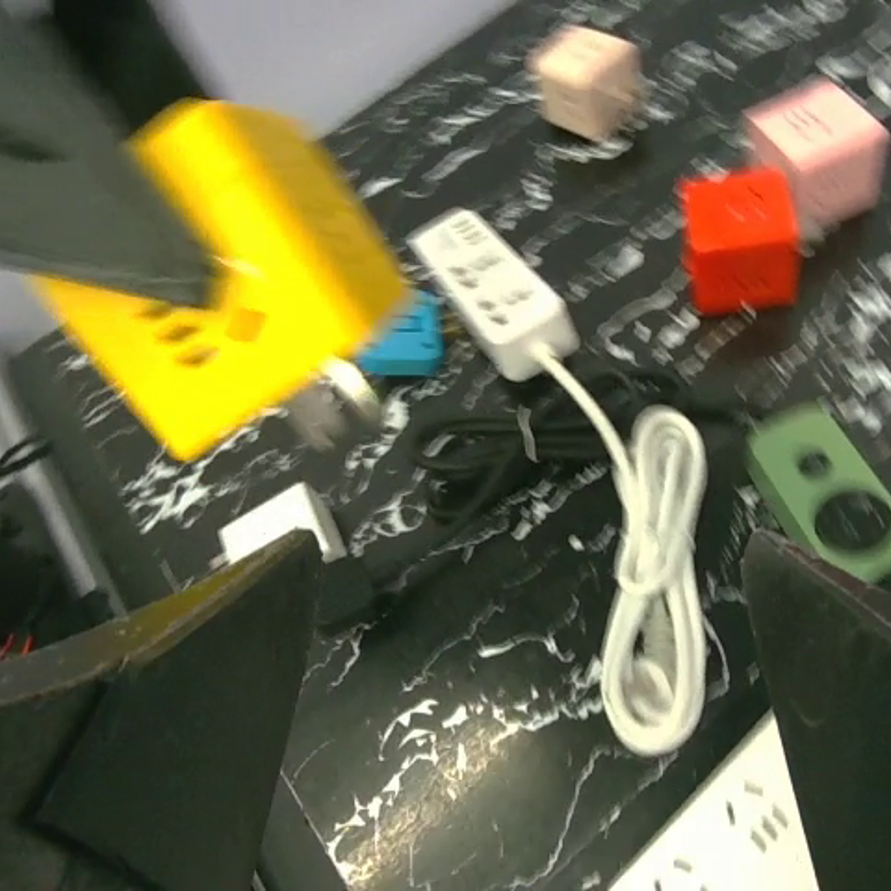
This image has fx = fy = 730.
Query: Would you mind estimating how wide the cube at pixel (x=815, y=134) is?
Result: The true width of the cube at pixel (x=815, y=134) is 63 mm.
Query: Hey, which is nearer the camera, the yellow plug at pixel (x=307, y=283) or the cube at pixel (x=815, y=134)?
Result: Between the cube at pixel (x=815, y=134) and the yellow plug at pixel (x=307, y=283), the nearer to the camera turns out to be the yellow plug.
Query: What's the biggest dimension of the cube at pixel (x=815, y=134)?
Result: The span of the cube at pixel (x=815, y=134) along its longest direction is 89 mm.
